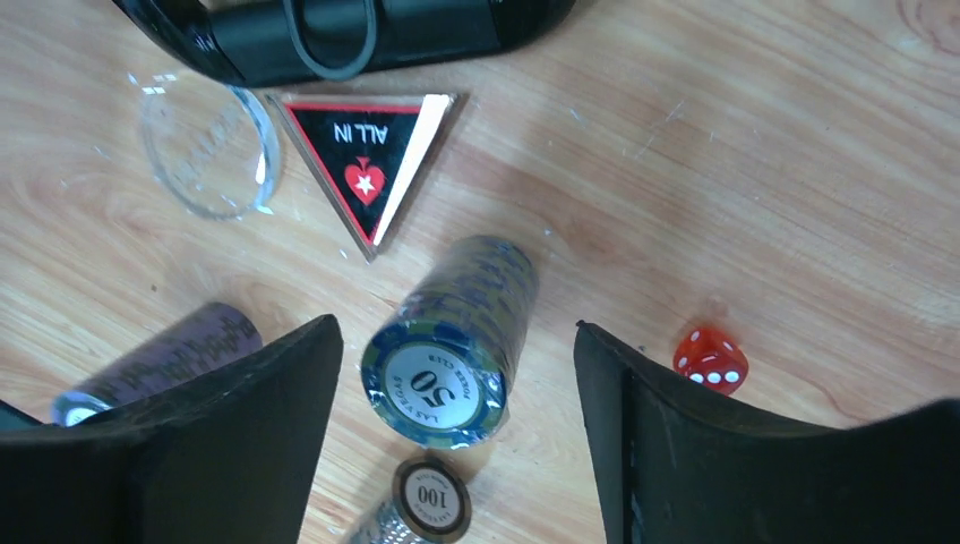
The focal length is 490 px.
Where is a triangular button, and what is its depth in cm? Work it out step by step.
Position in the image: (361, 136)
Edge pixels: (361, 249), (362, 96)
Span in the image = sqrt((362 - 361)^2 + (249 - 96)^2) = 153 px
Physical span: about 5.5 cm
Depth = focal length * physical span / span in the image = 490 * 5.5 / 153 = 17.6 cm
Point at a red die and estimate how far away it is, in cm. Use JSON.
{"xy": [711, 363], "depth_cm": 15.8}
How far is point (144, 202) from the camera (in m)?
0.212
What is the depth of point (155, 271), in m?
0.226
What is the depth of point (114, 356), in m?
0.257
